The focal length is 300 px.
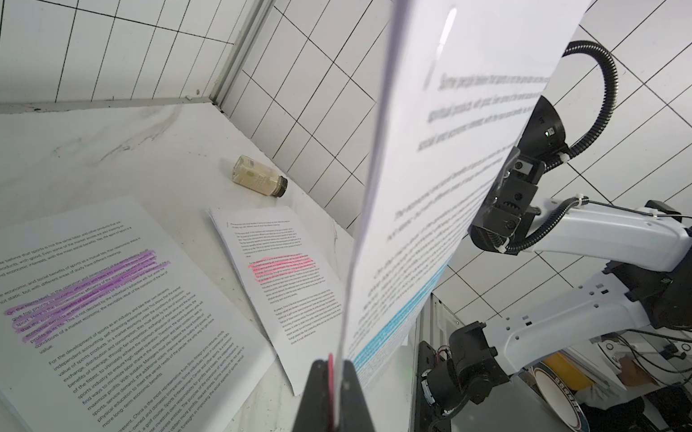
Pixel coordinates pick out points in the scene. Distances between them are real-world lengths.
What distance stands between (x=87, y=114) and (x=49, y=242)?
248mm

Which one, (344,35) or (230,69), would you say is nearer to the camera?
(344,35)

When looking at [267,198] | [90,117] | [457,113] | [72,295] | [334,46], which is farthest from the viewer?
[334,46]

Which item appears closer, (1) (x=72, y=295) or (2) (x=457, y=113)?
(2) (x=457, y=113)

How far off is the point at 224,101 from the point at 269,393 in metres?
0.71

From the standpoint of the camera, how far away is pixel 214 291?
0.41 metres

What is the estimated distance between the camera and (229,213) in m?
0.52

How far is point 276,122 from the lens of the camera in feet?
2.58

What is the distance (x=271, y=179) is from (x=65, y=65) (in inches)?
14.14

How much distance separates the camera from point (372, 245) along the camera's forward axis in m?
0.07

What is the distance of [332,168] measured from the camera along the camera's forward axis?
78.7 cm

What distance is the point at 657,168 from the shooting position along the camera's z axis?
2.009 ft

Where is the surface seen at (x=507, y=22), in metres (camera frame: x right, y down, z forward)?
(0.039, -0.045, 0.075)

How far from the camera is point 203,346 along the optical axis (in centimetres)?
35.4

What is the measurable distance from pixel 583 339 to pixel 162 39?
82.0 cm

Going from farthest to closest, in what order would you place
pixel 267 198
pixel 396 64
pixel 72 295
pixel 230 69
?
pixel 230 69 > pixel 267 198 > pixel 72 295 > pixel 396 64

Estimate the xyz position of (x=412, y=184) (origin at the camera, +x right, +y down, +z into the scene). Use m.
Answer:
(0.016, -0.007, 0.074)

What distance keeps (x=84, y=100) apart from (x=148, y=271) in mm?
343

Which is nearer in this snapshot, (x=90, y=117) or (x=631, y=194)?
(x=90, y=117)

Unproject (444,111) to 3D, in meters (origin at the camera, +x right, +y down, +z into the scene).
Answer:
(0.022, -0.022, 0.069)

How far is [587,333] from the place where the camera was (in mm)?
441

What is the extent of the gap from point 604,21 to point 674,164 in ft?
0.94

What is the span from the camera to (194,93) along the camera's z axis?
719mm
